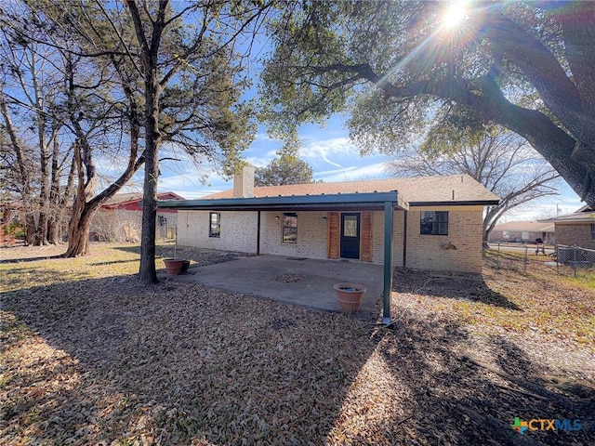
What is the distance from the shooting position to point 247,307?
5125 millimetres

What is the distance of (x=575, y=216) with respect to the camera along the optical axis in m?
17.1

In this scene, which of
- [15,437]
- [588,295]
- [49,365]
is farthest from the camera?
[588,295]

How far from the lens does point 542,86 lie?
302 centimetres

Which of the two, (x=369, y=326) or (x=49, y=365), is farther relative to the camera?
(x=369, y=326)

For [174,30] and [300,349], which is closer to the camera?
[300,349]

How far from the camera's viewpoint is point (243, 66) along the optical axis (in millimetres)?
5922

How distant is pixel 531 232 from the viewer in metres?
39.5

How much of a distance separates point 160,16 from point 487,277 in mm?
12279

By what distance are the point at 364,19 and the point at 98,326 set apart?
7.29 metres

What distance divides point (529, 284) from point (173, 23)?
42.7 ft

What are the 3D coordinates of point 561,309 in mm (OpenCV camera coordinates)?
(5671, 1870, 5453)

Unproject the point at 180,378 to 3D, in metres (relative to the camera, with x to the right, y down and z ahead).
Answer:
(-1.32, 1.76, 2.86)

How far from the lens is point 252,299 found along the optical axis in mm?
5570

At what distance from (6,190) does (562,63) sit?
20050 mm

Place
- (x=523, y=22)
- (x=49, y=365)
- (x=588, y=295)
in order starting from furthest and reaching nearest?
(x=588, y=295)
(x=523, y=22)
(x=49, y=365)

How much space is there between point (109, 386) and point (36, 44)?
28.9ft

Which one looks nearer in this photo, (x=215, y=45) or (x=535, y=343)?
(x=535, y=343)

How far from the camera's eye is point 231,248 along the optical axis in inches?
549

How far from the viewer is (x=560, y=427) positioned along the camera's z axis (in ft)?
7.36

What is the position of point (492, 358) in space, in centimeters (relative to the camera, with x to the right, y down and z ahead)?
(265, 184, 345)

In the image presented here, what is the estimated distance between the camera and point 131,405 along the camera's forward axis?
244 cm

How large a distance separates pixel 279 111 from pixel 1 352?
6.71m
